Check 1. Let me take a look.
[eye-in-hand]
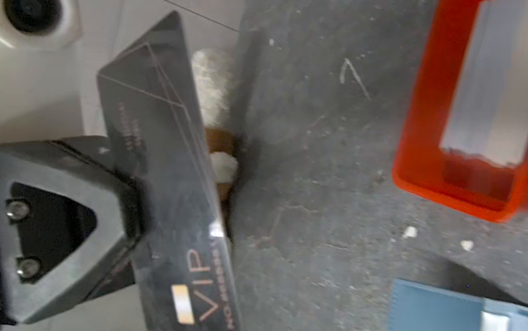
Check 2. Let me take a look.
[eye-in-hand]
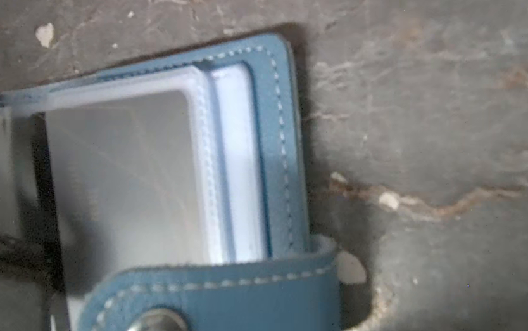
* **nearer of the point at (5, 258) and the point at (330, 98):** point at (330, 98)
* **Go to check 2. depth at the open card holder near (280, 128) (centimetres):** 8.8
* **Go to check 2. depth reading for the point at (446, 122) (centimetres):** 7.8
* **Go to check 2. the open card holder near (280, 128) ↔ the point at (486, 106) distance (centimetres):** 4.0
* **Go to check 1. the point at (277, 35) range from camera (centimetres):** 60.4
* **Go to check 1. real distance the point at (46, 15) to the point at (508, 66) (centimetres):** 22.3
